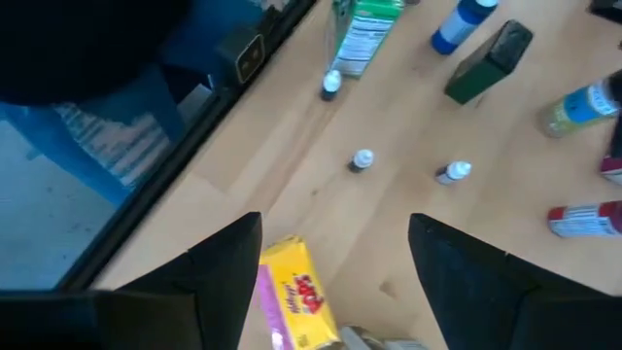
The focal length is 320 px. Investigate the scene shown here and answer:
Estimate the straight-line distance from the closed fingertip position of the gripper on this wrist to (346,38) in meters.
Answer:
0.238

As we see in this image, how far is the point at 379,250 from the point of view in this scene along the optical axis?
337 millimetres

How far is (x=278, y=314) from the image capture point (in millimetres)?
198

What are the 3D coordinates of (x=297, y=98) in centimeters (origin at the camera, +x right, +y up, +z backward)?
(-1.4, 8.5, -36.2)

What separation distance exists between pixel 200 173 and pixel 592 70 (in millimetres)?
516

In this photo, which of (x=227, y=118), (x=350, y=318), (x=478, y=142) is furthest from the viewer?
(x=478, y=142)

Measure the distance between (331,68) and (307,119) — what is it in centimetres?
6.2

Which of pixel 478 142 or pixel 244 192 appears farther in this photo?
pixel 478 142

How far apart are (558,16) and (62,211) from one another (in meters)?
1.269

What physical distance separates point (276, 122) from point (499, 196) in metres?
0.271

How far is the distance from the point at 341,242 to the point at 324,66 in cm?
20.4

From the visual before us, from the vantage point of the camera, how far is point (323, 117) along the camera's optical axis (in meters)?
0.360

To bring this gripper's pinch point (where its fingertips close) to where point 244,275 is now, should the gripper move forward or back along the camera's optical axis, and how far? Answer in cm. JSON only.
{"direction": "back", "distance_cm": 2.4}

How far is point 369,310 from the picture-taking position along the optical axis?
1.062ft

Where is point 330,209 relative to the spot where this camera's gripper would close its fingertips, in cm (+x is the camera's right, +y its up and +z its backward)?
(1.2, -2.0, -23.1)

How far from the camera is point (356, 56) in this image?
32.7cm

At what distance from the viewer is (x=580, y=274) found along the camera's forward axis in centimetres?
35.8

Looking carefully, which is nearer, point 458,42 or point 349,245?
point 349,245

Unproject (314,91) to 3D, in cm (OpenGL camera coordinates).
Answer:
(0.5, 9.4, -36.6)

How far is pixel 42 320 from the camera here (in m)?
0.035

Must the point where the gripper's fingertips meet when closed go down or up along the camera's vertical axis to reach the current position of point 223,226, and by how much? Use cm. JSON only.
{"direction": "down", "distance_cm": 3.6}

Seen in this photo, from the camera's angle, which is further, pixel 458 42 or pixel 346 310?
pixel 458 42

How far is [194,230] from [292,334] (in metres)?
0.171

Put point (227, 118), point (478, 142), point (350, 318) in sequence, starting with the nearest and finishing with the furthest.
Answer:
1. point (350, 318)
2. point (227, 118)
3. point (478, 142)

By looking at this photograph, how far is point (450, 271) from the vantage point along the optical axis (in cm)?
8.2

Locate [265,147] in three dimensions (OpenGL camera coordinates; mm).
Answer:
(-48, 28, -346)

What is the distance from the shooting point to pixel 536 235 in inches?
14.21
